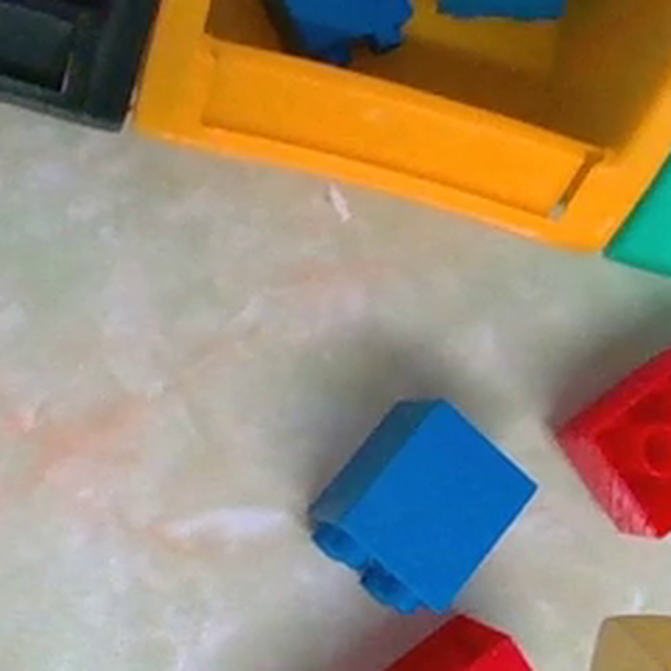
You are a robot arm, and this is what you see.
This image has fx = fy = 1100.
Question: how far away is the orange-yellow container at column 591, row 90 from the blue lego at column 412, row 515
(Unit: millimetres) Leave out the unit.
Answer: 115

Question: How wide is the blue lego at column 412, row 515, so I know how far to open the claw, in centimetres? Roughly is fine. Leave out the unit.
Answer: 4

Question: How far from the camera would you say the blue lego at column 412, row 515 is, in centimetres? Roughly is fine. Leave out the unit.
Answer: 25

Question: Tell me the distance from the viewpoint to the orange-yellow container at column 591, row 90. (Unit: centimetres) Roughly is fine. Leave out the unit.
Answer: 28

